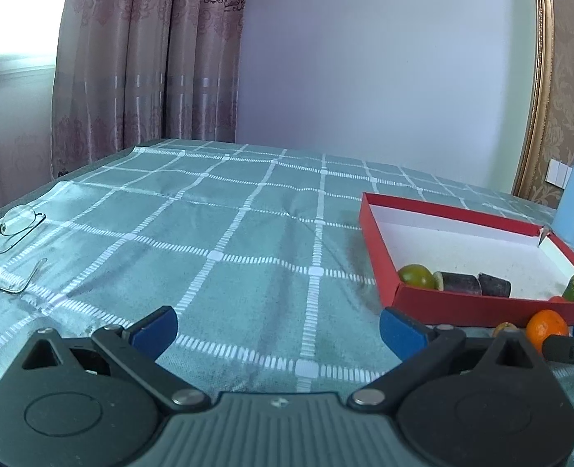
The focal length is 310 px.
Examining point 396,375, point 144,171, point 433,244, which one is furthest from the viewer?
point 144,171

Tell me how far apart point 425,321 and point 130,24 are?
96.2 cm

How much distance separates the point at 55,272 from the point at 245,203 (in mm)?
228

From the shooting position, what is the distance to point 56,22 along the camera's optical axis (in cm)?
46.7

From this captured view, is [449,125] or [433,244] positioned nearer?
[433,244]

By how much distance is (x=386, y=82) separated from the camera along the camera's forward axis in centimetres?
102.2

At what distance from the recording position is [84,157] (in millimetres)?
727

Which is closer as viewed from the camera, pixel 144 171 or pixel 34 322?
pixel 34 322

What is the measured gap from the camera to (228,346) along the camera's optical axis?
0.555 feet

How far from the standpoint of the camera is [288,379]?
0.503 ft

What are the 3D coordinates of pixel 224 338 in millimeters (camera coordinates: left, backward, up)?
(37, -175, -63)

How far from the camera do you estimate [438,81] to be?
94.5 centimetres

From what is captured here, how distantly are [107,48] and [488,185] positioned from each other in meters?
1.38

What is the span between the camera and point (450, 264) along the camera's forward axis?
11.18 inches

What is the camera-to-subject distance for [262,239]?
291 mm

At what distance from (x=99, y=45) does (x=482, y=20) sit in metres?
1.30

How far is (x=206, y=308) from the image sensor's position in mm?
197

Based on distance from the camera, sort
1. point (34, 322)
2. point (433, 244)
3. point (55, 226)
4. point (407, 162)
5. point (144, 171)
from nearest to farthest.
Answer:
point (34, 322), point (55, 226), point (433, 244), point (144, 171), point (407, 162)

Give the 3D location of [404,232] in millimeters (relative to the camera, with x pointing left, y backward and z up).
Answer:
(-136, -340, 1)

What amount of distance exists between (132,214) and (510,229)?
0.49 meters

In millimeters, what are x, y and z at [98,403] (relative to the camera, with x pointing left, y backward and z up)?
(41, -50, -37)

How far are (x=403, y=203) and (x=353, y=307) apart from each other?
187 millimetres

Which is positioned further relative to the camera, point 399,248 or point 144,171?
point 144,171
